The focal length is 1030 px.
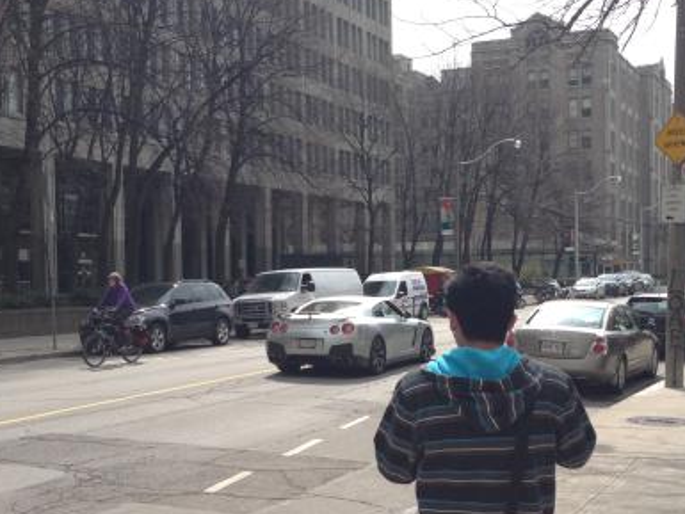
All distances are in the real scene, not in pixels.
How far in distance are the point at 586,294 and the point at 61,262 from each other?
27.4m

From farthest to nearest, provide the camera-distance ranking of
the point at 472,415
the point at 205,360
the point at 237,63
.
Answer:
the point at 237,63, the point at 205,360, the point at 472,415

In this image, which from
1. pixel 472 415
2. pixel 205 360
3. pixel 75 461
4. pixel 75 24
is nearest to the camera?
pixel 472 415

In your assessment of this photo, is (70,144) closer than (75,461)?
No

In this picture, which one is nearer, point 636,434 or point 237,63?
point 636,434

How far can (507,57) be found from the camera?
14279 millimetres

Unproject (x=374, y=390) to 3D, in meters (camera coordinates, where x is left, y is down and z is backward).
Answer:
(-0.50, 2.10, -16.04)

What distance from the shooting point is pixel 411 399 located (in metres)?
2.92

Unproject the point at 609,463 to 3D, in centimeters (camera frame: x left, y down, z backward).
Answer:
(-253, 196, -955)

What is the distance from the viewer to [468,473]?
111 inches

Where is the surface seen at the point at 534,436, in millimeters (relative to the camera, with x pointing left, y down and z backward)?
(-542, 506, -2849)

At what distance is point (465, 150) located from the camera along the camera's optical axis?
66422 mm

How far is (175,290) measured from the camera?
25.9m

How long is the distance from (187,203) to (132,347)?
22356 millimetres

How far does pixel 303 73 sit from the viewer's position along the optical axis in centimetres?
4093

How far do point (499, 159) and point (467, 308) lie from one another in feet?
212

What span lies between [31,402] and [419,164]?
55312 millimetres

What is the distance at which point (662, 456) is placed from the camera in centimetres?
989

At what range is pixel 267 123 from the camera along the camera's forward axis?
41.0 metres

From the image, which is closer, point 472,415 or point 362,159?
point 472,415

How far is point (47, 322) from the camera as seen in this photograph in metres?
31.3

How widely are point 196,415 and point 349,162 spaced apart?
61.2 m

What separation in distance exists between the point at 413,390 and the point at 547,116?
2867 inches
